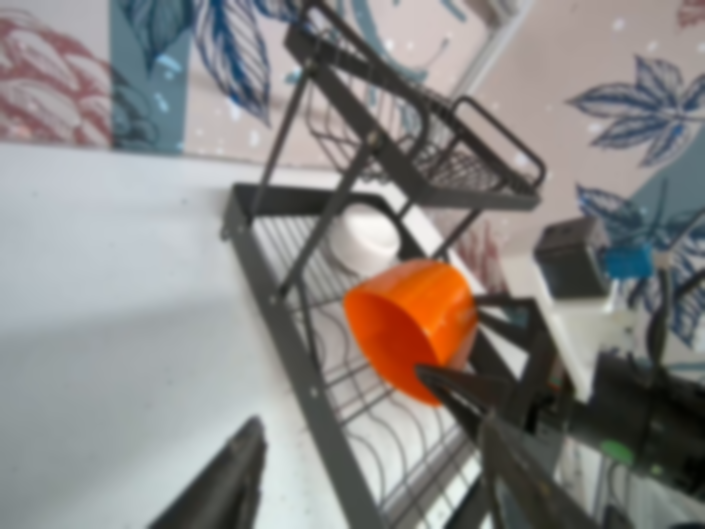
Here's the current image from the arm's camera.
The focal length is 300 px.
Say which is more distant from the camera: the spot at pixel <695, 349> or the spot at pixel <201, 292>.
spot at pixel <695, 349>
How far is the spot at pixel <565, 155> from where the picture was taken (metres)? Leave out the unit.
0.578
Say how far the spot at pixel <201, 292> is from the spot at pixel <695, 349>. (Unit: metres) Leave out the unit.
0.792
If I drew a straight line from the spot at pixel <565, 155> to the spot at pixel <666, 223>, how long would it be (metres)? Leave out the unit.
0.204
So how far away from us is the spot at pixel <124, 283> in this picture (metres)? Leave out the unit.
0.310
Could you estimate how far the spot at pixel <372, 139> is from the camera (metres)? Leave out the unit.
0.199
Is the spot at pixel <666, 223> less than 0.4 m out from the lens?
No.
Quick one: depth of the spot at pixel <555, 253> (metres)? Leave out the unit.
0.140
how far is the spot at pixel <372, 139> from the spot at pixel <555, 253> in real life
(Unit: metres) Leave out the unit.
0.128
